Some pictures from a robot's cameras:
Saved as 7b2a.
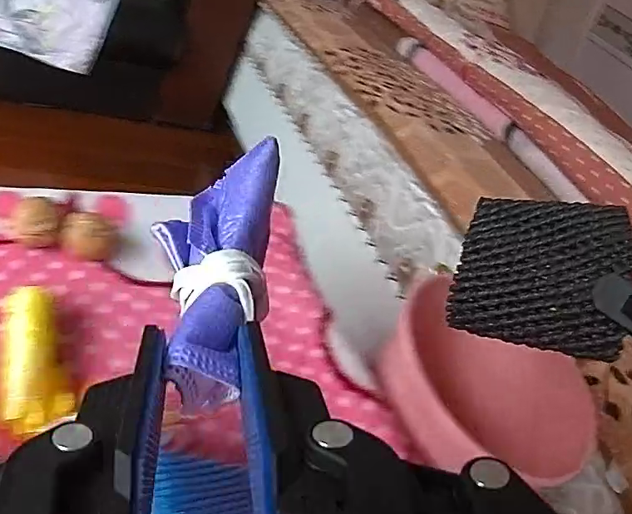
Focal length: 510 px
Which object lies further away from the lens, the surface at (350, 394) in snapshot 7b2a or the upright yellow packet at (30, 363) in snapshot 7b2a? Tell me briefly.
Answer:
The surface at (350, 394) in snapshot 7b2a.
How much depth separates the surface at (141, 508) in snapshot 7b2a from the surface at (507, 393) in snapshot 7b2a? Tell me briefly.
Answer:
By about 44.0 centimetres.
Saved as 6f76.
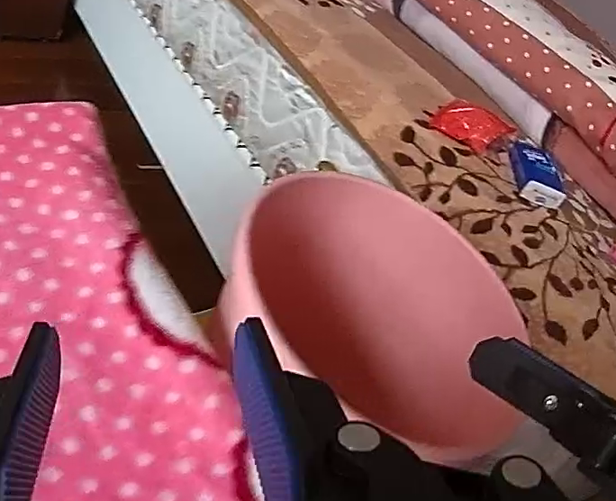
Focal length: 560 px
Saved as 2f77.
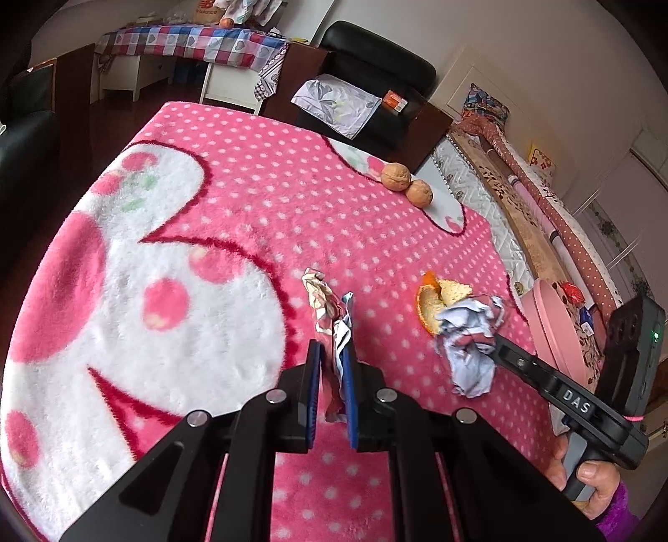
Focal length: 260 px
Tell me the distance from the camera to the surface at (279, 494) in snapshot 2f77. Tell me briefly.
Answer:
Around 9.2 centimetres.
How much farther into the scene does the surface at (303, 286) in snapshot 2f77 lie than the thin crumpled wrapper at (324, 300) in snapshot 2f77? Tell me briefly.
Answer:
Close to 4.0 centimetres.
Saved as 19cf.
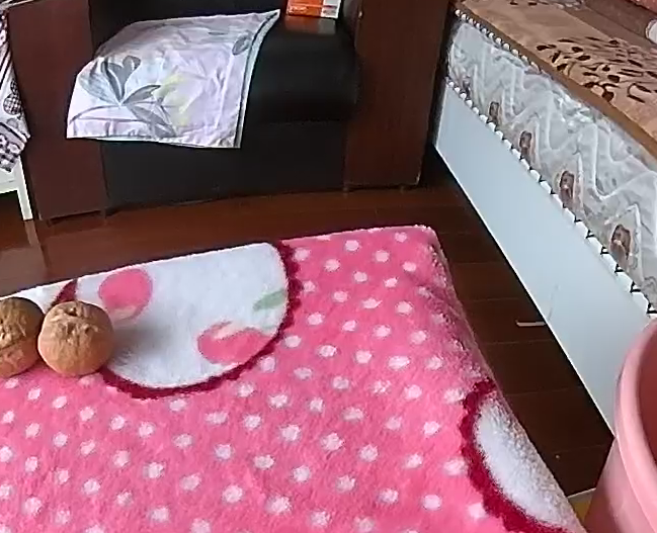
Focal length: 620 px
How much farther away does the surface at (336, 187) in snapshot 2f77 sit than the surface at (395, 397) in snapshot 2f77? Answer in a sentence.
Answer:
It's 17.0 centimetres deeper.
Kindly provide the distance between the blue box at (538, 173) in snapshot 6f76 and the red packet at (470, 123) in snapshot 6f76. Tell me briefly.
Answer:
Straight line: 9.3 centimetres.
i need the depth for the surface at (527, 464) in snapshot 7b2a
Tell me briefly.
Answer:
Somewhere near 44.4 centimetres.
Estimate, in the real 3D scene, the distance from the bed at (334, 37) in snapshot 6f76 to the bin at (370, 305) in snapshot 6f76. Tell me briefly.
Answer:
Estimated: 38.8 centimetres.
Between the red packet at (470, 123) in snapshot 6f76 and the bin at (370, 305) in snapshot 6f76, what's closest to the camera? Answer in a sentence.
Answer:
The bin is the nearer one.
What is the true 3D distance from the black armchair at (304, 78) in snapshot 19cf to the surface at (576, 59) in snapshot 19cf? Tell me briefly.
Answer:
About 58.3 centimetres, straight-line.
